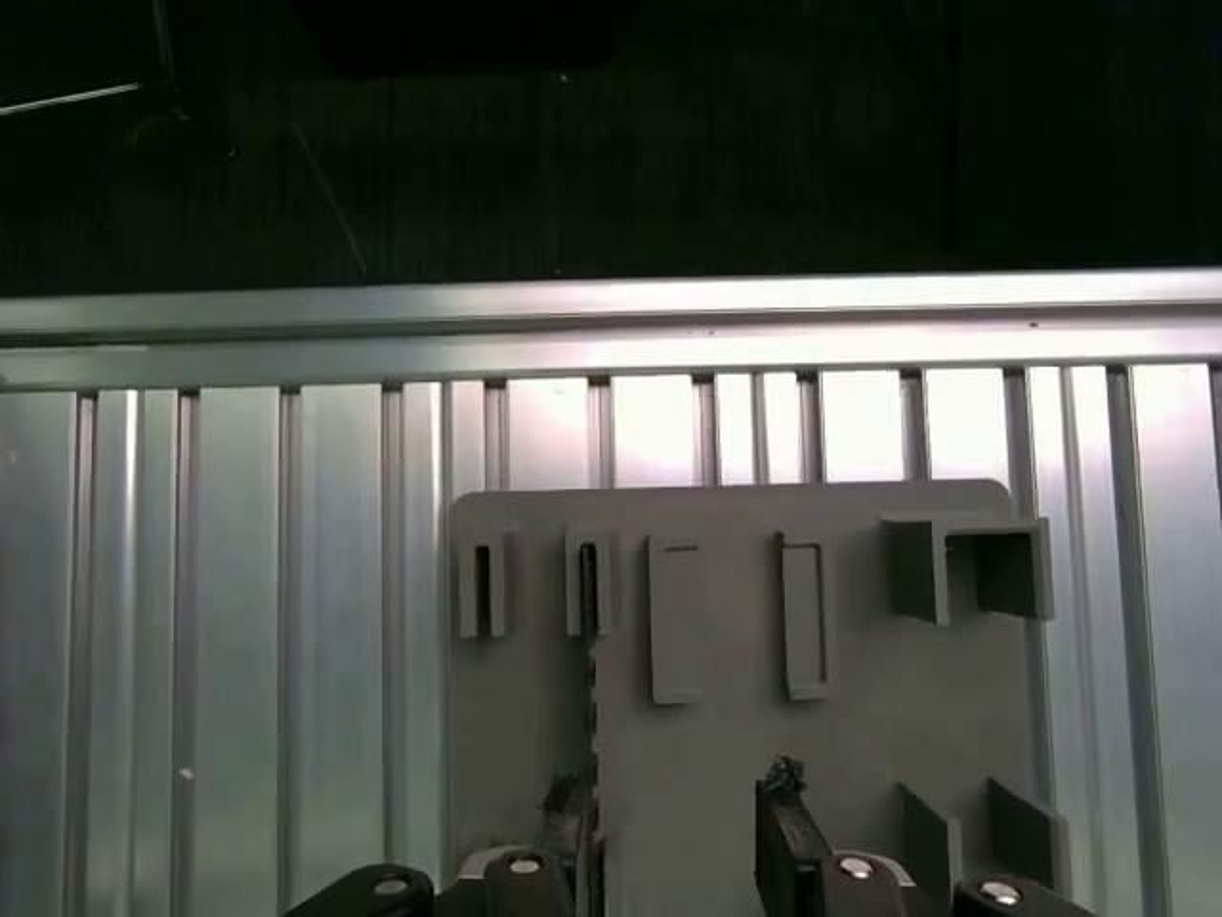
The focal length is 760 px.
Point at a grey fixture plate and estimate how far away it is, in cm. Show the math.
Location: (804, 621)
Edges: (449, 709), (1027, 693)
Size in pixels = √((1027 - 449)² + (709 - 693)²) = 578 px
Actual size ≈ 21.1 cm
Distance from the camera = focal length · actual size / size in pixels = 760 · 21.1 / 578 = 27.7 cm
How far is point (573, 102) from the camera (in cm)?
107.8
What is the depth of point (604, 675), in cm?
27.5
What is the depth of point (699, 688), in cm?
26.4
